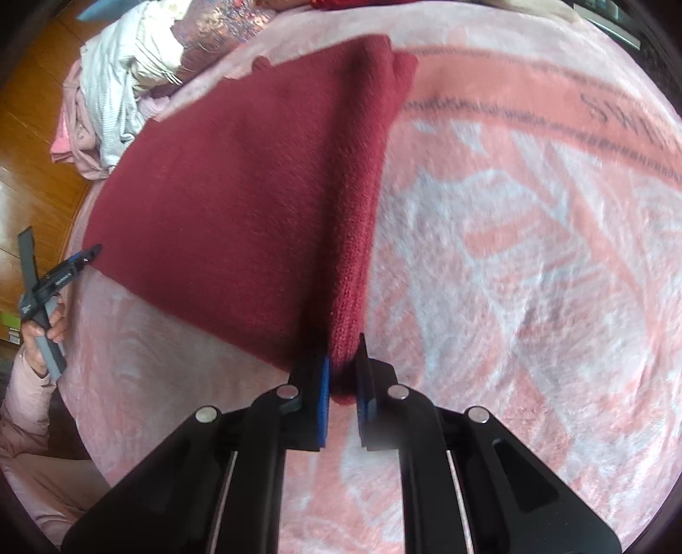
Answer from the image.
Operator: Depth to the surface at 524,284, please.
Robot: 11 centimetres
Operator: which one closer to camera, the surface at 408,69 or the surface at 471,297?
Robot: the surface at 471,297
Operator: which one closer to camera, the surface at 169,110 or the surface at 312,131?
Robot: the surface at 312,131
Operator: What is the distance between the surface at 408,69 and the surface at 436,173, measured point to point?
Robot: 12 centimetres
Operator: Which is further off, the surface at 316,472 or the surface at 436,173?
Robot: the surface at 436,173
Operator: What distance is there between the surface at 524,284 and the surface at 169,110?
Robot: 66 centimetres
